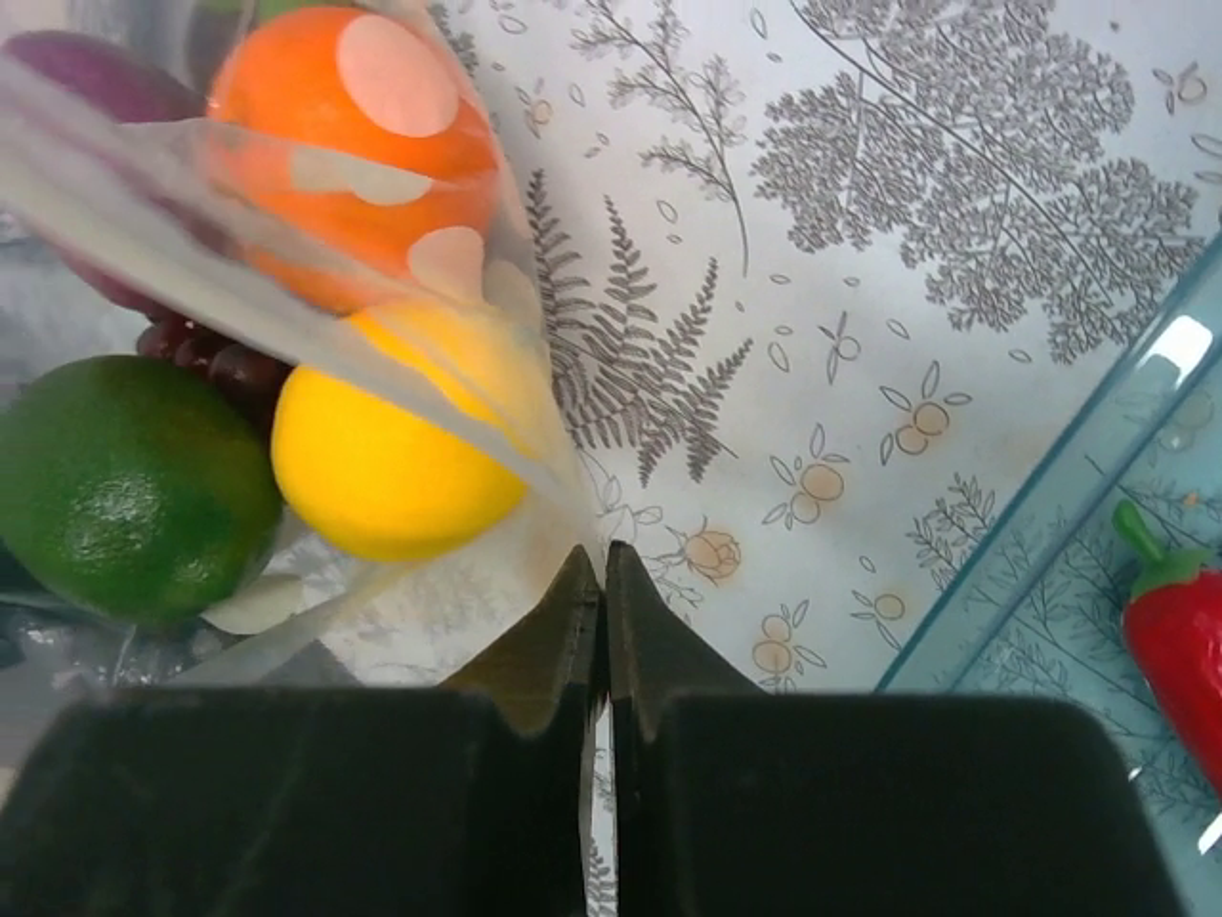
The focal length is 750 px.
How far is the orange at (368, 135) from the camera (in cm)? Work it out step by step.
True span ≈ 7.2 cm
Edge pixels: (225, 64), (495, 199)
Span in the image = √((495 - 225)² + (199 - 64)²) = 302 px
Depth = focal length · true span / span in the image = 750 · 7.2 / 302 = 17.9 cm
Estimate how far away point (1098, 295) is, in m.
0.194
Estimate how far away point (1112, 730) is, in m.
0.207
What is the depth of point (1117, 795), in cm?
3.2
